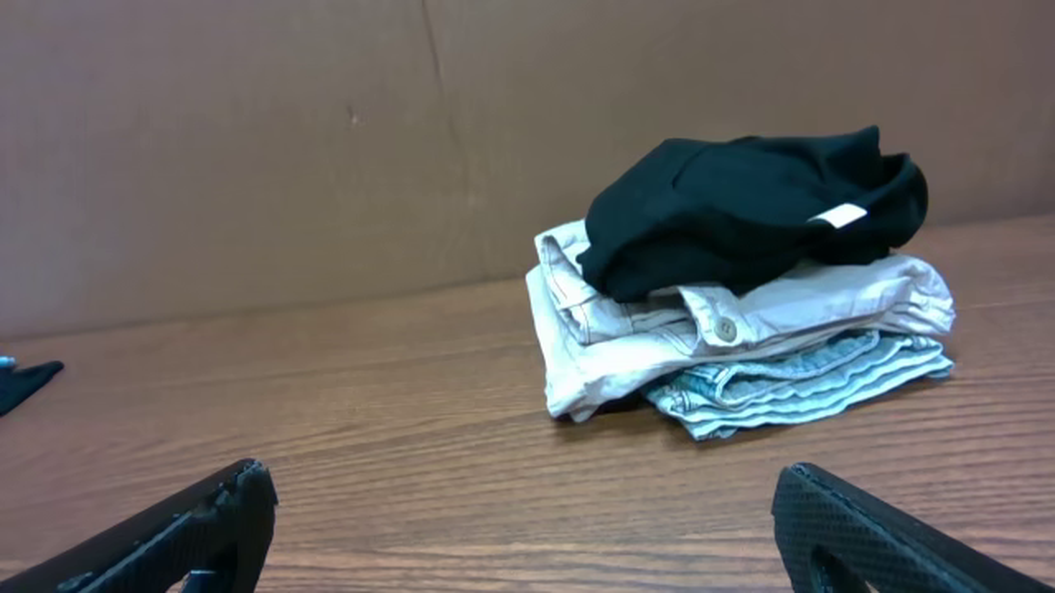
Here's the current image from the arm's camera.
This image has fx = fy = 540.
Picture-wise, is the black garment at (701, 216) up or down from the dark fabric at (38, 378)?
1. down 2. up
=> 2
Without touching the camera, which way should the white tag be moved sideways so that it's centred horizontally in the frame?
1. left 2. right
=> 1
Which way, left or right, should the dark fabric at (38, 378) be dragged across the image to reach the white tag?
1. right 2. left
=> 1
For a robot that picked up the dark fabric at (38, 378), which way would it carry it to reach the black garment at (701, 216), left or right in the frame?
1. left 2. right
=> 2
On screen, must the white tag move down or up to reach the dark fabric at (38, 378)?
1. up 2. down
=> 2
